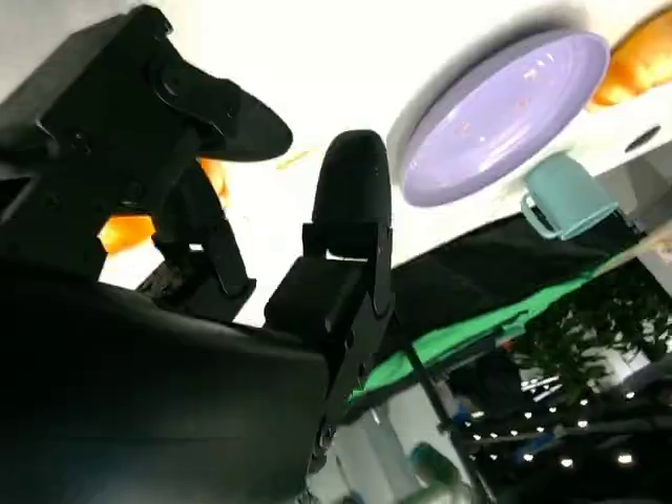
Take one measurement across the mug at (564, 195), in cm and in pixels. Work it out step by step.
True size ≈ 9.5 cm
Endpoints: (528, 223), (591, 176)
Size in the image = √((591 − 528)² + (223 − 176)²) = 79 px
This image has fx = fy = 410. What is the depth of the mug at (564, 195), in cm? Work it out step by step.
Depth = focal length × true size / size in the image = 410 × 9.5 / 79 = 49.3 cm
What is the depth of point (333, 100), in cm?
25.8
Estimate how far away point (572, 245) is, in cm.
104.9
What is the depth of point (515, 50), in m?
0.266
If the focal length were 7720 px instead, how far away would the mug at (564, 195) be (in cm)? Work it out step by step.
Depth = focal length × true size / size in the image = 7720 × 9.5 / 79 = 928.4 cm
